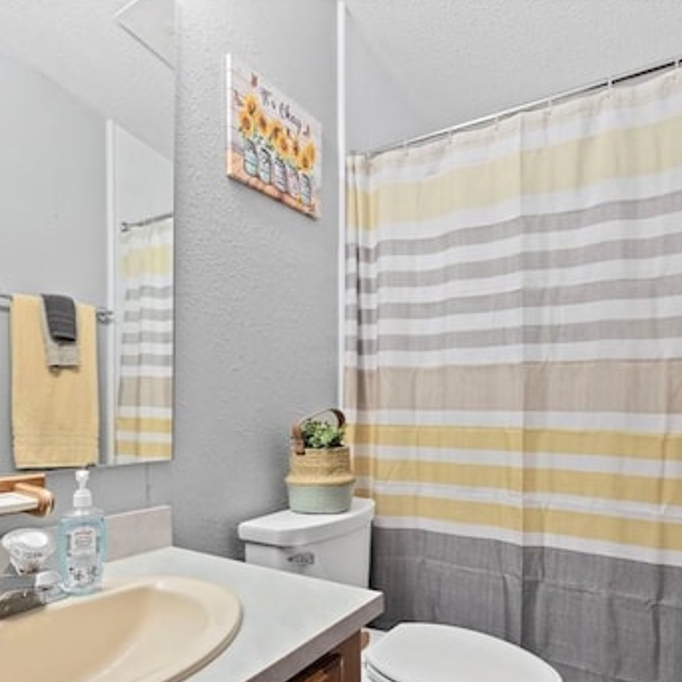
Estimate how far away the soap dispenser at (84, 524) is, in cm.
78.6
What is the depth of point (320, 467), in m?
1.313
